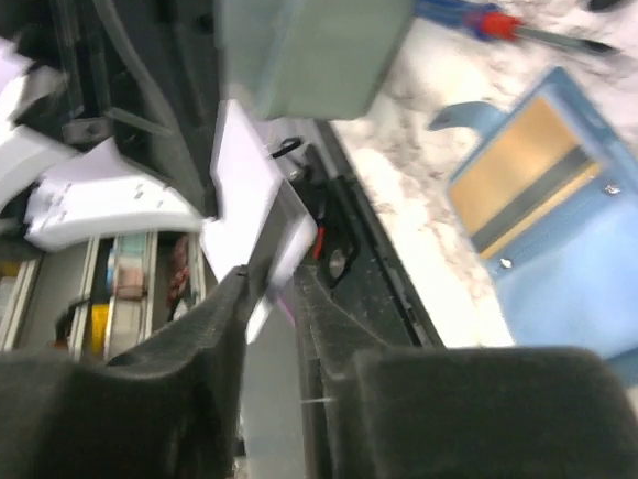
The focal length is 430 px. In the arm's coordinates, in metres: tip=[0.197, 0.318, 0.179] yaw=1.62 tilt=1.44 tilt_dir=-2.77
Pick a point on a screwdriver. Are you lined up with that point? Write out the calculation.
Screwdriver: at (485, 21)
Going straight down, the gripper lands at: (272, 274)
Error right in the picture ≈ -0.010 m, ignoring height (the point only appears right of the landing spot because of the viewpoint)
Error up in the picture ≈ 0.176 m
Picture right, in the arm's axes = (cos(yaw), sin(yaw)) = (cos(1.62), sin(1.62)) = (-0.049, 0.999)
Picture up, in the arm's axes = (-sin(yaw), cos(yaw)) = (-0.999, -0.049)
Move = error right × picture right + error up × picture up = -0.010 × (-0.049, 0.999) + 0.176 × (-0.999, -0.049) = (-0.175, -0.019) m
Goal = tip + move = (0.197, 0.318) + (-0.175, -0.019) = (0.022, 0.299) m
Distance to move = √((-0.175)² + (-0.019)²) = 0.176 m
Lined up (within 0.02 m)? 0.176 ≥ 0.02, so no
